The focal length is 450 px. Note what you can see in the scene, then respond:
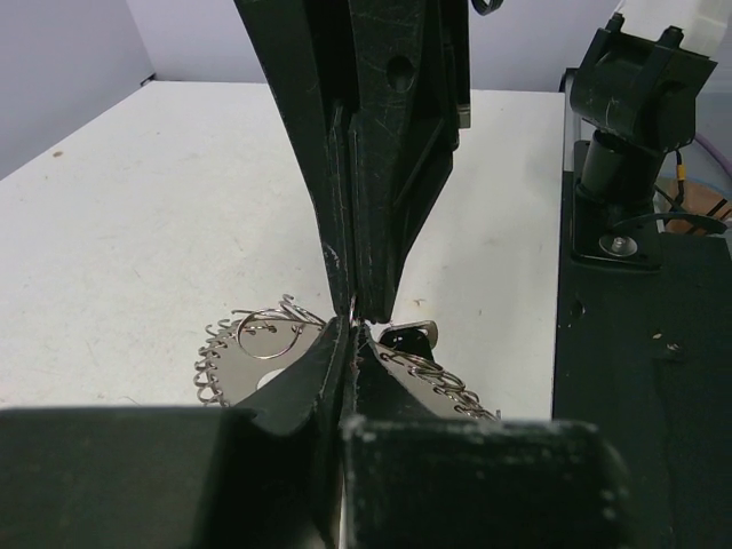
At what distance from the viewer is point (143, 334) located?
376 millimetres

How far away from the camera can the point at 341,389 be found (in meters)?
0.10

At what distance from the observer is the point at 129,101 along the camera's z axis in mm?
754

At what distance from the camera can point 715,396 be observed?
11.30 inches

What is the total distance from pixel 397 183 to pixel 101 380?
0.31 meters

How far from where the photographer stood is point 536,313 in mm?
351

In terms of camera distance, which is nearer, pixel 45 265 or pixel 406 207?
pixel 406 207

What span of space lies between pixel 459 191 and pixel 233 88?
0.47 meters

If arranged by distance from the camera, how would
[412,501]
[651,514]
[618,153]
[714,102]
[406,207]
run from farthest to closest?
[714,102], [618,153], [651,514], [406,207], [412,501]

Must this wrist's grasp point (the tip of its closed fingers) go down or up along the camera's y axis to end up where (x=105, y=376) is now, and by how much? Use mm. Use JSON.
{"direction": "down", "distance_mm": 59}

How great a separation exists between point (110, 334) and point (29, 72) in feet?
1.70

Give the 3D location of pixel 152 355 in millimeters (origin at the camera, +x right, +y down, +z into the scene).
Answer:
(-169, 60, 359)

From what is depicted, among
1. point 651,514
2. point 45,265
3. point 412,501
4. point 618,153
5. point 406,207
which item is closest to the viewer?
point 412,501

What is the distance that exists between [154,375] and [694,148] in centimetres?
58.9

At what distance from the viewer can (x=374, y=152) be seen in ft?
0.46

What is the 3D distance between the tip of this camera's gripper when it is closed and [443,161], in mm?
76

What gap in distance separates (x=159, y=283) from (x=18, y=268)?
0.554ft

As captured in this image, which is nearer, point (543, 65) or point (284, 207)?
point (284, 207)

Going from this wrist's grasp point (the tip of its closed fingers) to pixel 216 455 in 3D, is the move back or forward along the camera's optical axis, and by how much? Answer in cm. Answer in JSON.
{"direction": "back", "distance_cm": 11.5}

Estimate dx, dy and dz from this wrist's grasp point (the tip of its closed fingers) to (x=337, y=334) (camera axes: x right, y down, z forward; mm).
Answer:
(-2, -2, -23)

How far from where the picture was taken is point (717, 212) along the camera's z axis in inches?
16.21

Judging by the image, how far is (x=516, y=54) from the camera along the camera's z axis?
65.2 cm

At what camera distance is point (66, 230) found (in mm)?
498

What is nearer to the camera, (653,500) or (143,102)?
(653,500)

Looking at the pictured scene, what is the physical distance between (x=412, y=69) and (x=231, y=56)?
2.594ft

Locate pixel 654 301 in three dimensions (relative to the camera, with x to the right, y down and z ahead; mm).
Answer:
(226, 17, 346)

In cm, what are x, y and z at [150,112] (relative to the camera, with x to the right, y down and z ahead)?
(-33.9, -26.6, 70.9)
